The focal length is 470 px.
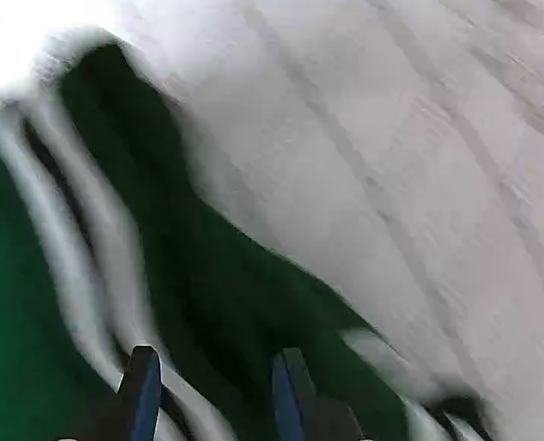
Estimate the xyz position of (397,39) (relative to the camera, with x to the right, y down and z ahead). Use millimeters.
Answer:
(84, -117, 276)

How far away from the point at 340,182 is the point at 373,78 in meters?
0.070

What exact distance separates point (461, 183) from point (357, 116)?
7.6 cm

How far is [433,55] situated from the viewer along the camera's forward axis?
0.891ft

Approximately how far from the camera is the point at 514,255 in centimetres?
25.3

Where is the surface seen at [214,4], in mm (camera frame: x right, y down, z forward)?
(-37, -152, 298)

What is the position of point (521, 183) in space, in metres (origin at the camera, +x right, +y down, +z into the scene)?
(0.155, -0.023, 0.254)

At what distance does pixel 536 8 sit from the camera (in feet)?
0.877

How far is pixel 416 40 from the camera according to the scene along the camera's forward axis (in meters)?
0.274

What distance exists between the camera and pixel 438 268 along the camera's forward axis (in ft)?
0.866

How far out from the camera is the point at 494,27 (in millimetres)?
269

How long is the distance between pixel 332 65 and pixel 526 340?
0.692 ft

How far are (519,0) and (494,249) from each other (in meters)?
0.180

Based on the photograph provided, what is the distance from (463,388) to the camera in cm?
25.5

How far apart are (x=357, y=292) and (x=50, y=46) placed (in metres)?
0.290

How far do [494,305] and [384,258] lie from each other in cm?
7.6

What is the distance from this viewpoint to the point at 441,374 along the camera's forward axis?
0.849 ft

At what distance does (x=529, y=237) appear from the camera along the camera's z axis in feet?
0.824
